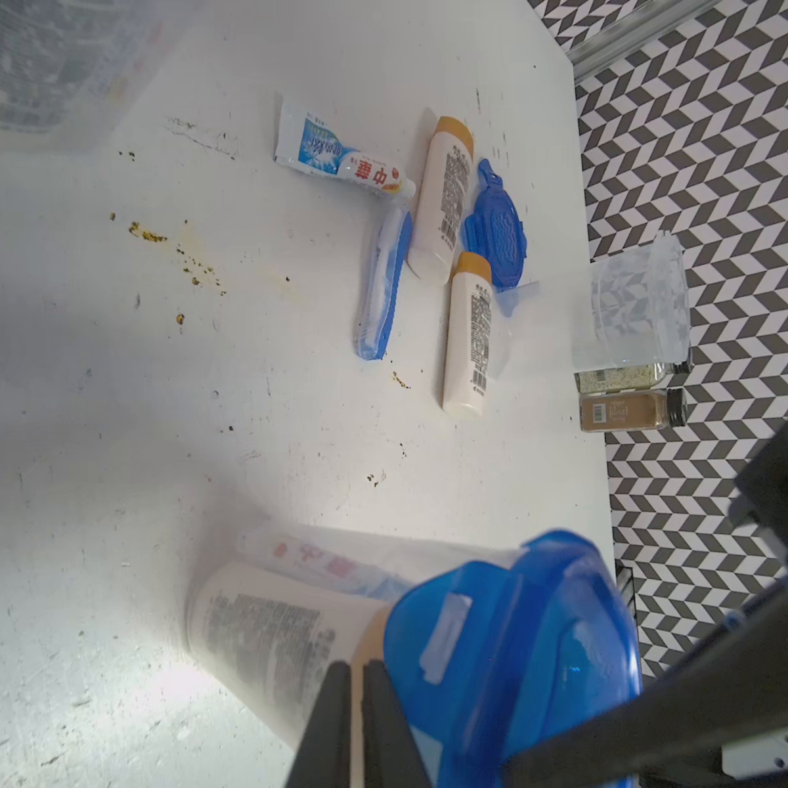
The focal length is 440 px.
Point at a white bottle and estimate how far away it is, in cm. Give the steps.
Pixel: (450, 159)
Opposite edges: (426, 280), (457, 120)
Size in pixels = √((457 - 426)² + (280 - 120)²) = 163 px
Actual size ≈ 12.3 cm
Depth = focal length · actual size / size in pixels = 440 · 12.3 / 163 = 33.2 cm
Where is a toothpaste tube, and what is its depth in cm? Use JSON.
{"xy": [309, 149], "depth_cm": 24.3}
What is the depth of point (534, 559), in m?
0.111
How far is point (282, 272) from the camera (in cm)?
23.4
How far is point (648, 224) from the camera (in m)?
0.620
